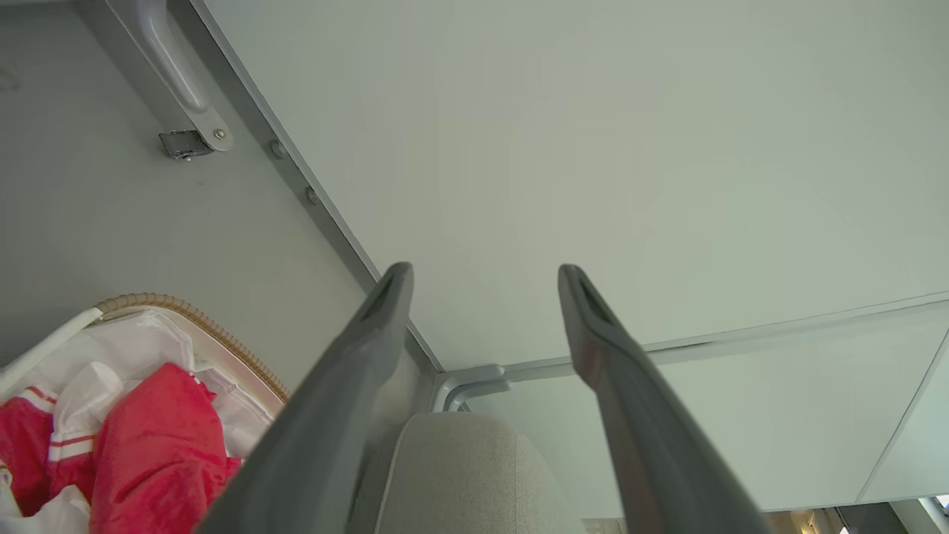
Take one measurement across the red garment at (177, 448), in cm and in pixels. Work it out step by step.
Real span ≈ 11.4 cm
Edges: (95, 448), (224, 448)
Span in the image = 224 - 95 = 129 px
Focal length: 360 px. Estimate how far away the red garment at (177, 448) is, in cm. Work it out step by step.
Depth = focal length × real span / span in the image = 360 × 11.4 / 129 = 31.8 cm
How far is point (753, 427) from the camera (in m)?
0.96
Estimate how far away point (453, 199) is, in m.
0.65
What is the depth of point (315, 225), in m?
0.74
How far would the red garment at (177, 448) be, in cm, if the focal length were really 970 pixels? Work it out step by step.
Depth = focal length × real span / span in the image = 970 × 11.4 / 129 = 85.7 cm
